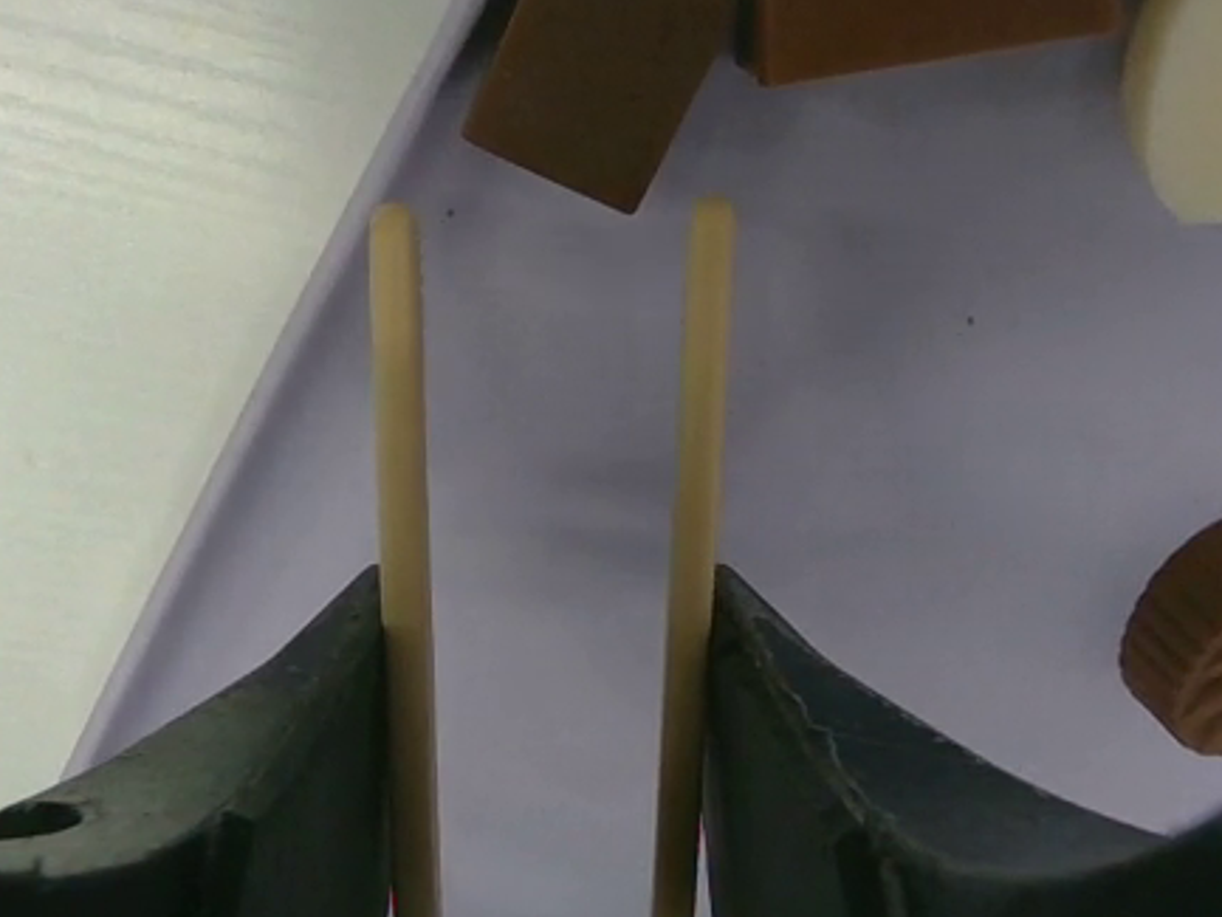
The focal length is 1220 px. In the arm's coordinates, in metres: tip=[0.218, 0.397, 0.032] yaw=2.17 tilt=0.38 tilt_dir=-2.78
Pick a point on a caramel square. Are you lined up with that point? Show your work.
Caramel square: pixel (596, 60)
Spot straight below the gripper: (535, 498)
Gap right in the image: about 0.007 m
Gap up in the image: about 0.061 m
Image right, in the arm's axes = (cos(yaw), sin(yaw)) = (cos(2.17), sin(2.17)) = (-0.564, 0.826)
Image up, in the arm's axes = (-sin(yaw), cos(yaw)) = (-0.826, -0.564)
Move = gap right * image right + gap up * image up = 0.007 * (-0.564, 0.826) + 0.061 * (-0.826, -0.564) = (-0.054, -0.029) m
New position = tip + move = (0.218, 0.397) + (-0.054, -0.029) = (0.164, 0.368) m
Distance to move = sqrt((-0.054)^2 + (-0.029)^2) = 0.061 m
Lined up (within 0.02 m)? 0.061 >= 0.02, so no
